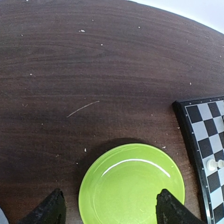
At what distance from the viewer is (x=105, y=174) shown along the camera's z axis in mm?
194

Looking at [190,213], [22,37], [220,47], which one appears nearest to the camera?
[190,213]

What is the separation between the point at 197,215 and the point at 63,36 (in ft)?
1.356

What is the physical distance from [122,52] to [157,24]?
17.2cm

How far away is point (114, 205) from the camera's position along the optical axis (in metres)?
0.183

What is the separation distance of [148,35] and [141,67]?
11.3cm

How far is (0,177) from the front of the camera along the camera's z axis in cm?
16.5

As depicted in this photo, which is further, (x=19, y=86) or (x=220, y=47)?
(x=220, y=47)

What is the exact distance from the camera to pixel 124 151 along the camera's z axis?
202 mm

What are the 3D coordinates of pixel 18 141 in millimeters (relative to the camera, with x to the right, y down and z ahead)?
(-131, 41, 190)

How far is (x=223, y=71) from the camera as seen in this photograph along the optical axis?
0.363 metres

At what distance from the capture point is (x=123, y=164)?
205 millimetres

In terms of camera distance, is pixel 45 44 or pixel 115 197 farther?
pixel 45 44

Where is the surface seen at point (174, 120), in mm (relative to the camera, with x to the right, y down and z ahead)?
(109, 14, 259)

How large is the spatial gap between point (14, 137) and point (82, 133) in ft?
0.323

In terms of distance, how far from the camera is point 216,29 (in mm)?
478

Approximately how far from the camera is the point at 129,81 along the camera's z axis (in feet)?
0.880
